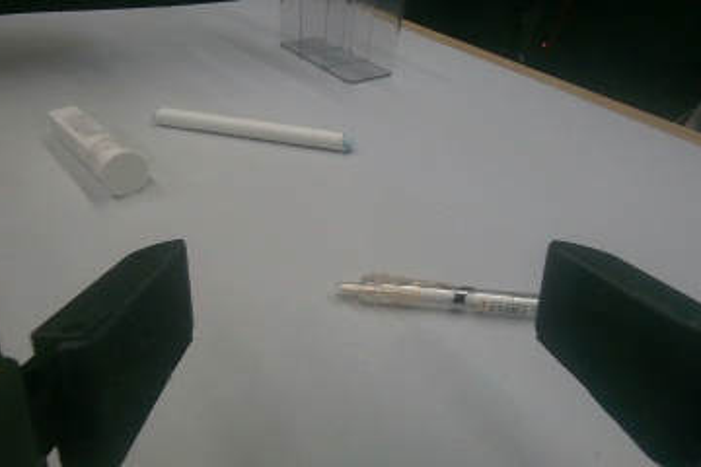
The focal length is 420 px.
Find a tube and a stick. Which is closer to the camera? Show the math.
Tube: at (100, 150), depth ≈ 23.5 cm
Stick: at (254, 127), depth ≈ 30.0 cm
Depths: 23.5 < 30.0
Closer to the camera: tube
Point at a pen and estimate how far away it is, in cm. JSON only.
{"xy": [437, 294], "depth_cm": 19.8}
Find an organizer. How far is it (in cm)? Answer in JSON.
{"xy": [341, 34], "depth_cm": 39.9}
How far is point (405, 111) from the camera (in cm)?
36.5
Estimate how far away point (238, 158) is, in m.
0.284
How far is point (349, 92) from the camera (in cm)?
38.7
